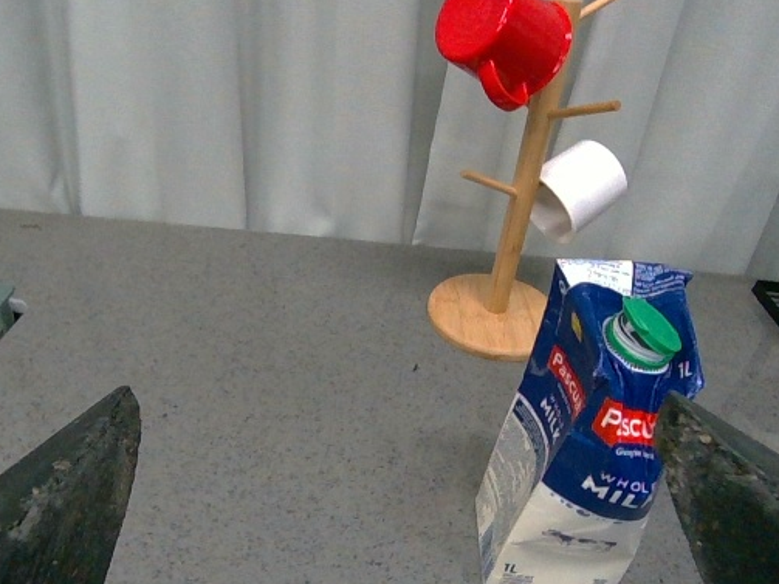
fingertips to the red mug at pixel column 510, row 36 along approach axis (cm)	36
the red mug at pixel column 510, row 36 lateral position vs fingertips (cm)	11 right
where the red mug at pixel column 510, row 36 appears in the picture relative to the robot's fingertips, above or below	above
